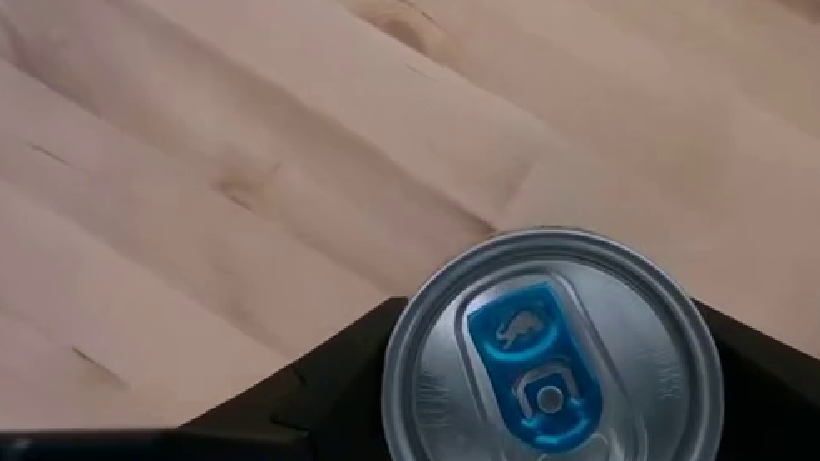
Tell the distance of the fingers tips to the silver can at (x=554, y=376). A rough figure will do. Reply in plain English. Distance from the fingertips to the silver can at (x=554, y=376): 3 cm.
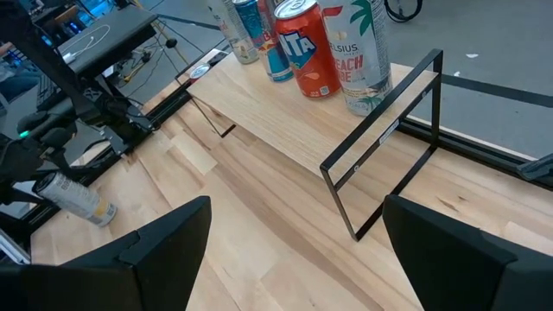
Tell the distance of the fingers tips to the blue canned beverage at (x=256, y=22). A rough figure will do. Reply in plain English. Distance from the fingertips to the blue canned beverage at (x=256, y=22): 34 cm.
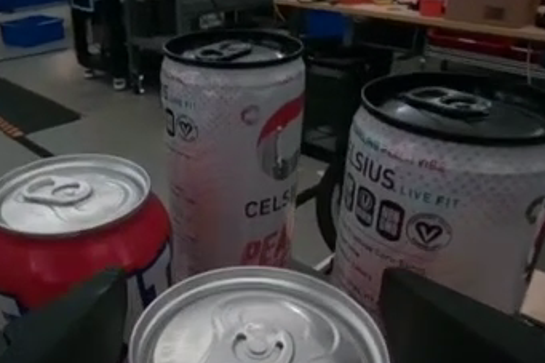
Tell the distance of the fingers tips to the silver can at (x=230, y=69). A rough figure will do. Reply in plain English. Distance from the fingertips to the silver can at (x=230, y=69): 10 cm.
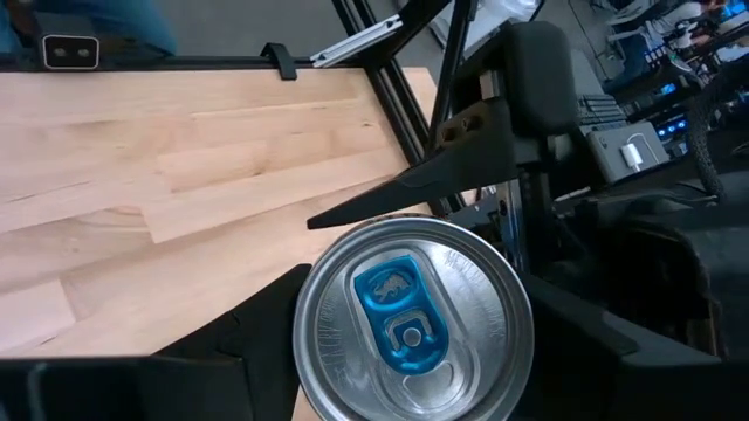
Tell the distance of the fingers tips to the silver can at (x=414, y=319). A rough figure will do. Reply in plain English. Distance from the fingertips to the silver can at (x=414, y=319): 3 cm.
